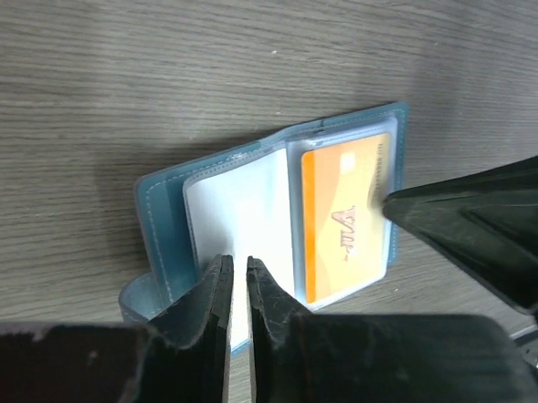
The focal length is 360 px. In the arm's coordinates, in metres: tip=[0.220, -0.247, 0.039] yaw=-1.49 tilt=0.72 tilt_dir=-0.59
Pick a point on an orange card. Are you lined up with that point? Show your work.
Orange card: at (346, 173)
Spot straight below the gripper: (226, 255)
Error right in the picture ≈ 0.064 m
Error up in the picture ≈ 0.031 m
Picture right, in the arm's axes = (cos(yaw), sin(yaw)) = (cos(-1.49), sin(-1.49)) = (0.081, -0.997)
Picture up, in the arm's axes = (-sin(yaw), cos(yaw)) = (0.997, 0.081)
Move = error right × picture right + error up × picture up = 0.064 × (0.081, -0.997) + 0.031 × (0.997, 0.081) = (0.036, -0.061) m
Target = tip + move = (0.220, -0.247) + (0.036, -0.061) = (0.256, -0.308) m
Length of the move = √(0.036² + (-0.061)²) = 0.071 m
Lined up (within 0.02 m)? 0.071 ≥ 0.02, so no
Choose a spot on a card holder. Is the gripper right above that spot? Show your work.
Card holder: at (238, 202)
Spot straight below the gripper: (226, 255)
Error right in the picture ≈ 0.006 m
Error up in the picture ≈ 0.024 m
Picture right, in the arm's axes = (cos(yaw), sin(yaw)) = (cos(-1.49), sin(-1.49)) = (0.081, -0.997)
Picture up, in the arm's axes = (-sin(yaw), cos(yaw)) = (0.997, 0.081)
Move = error right × picture right + error up × picture up = 0.006 × (0.081, -0.997) + 0.024 × (0.997, 0.081) = (0.024, -0.004) m
Target = tip + move = (0.220, -0.247) + (0.024, -0.004) = (0.244, -0.251) m
Length of the move = √(0.024² + (-0.004)²) = 0.024 m
Lined up (within 0.02 m)? 0.024 ≥ 0.02, so no
